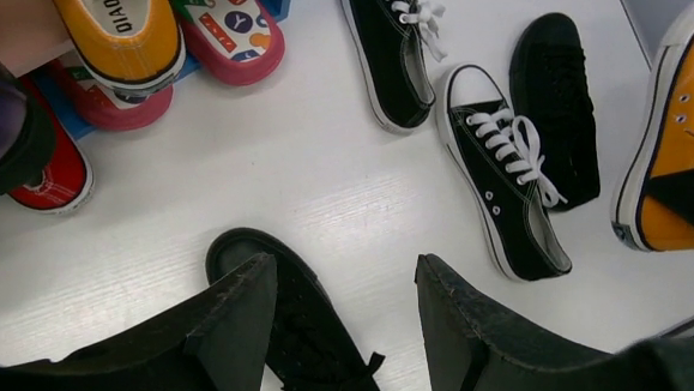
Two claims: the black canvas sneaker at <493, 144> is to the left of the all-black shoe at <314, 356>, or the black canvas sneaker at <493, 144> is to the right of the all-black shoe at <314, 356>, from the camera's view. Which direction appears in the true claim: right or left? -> right
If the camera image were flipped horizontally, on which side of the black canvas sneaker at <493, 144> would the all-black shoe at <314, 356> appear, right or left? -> right
